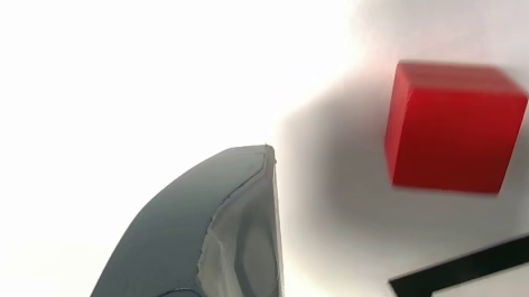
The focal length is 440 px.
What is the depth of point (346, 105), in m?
0.197
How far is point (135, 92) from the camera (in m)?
0.208
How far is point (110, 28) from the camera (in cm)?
19.6
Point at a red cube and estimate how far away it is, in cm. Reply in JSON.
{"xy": [455, 113], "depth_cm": 15.4}
